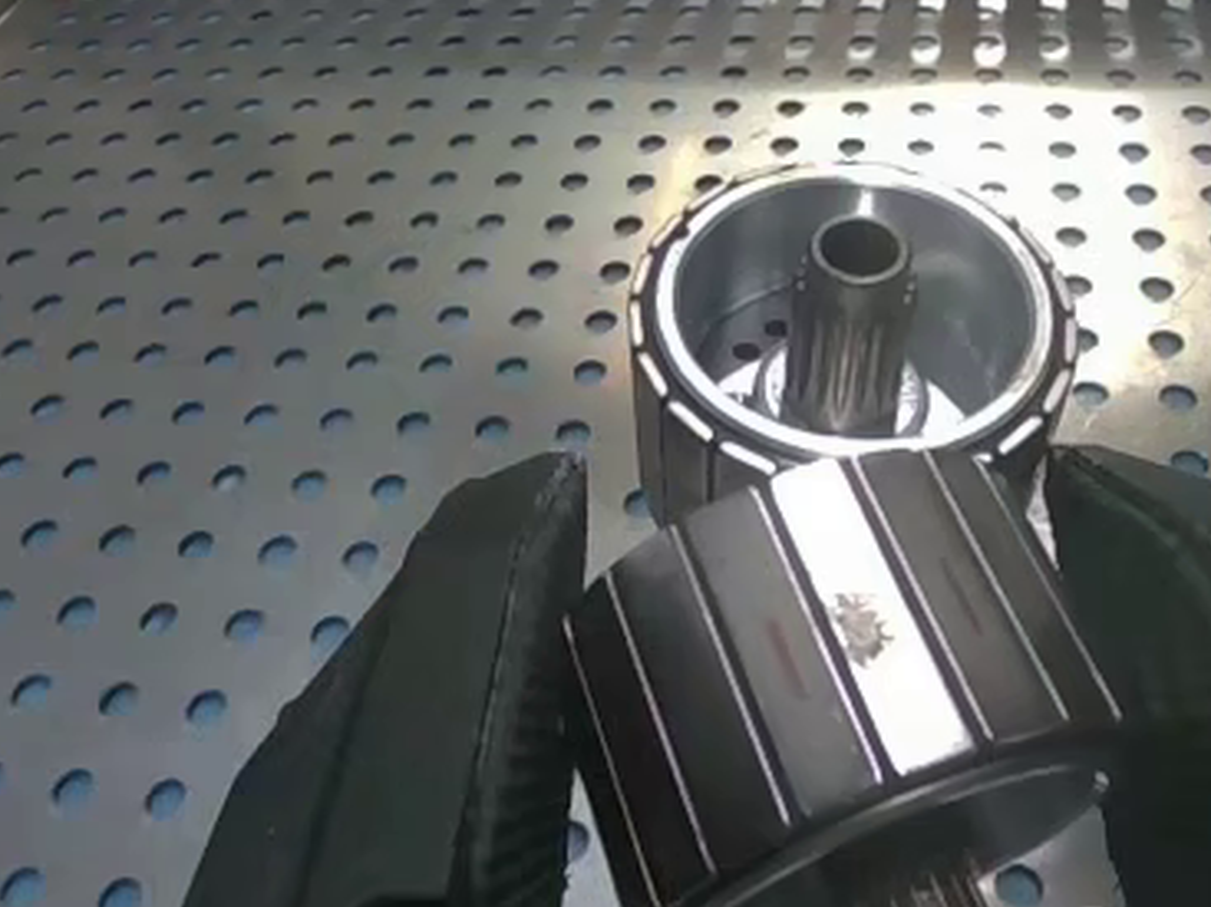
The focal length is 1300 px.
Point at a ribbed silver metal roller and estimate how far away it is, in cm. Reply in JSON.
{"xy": [846, 700], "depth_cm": 7.8}
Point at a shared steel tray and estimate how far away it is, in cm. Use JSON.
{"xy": [186, 206], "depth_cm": 29.0}
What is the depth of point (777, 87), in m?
0.301
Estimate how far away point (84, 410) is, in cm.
24.5
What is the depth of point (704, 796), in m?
0.080
